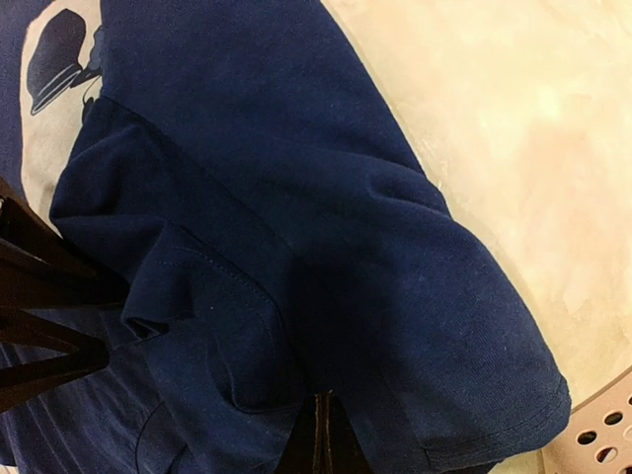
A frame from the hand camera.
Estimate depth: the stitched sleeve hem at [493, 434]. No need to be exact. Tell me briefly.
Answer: The depth is 90 mm.
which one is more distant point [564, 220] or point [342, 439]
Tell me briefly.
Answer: The more distant is point [564, 220].
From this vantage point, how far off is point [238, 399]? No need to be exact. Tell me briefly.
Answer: Depth: 106 mm.
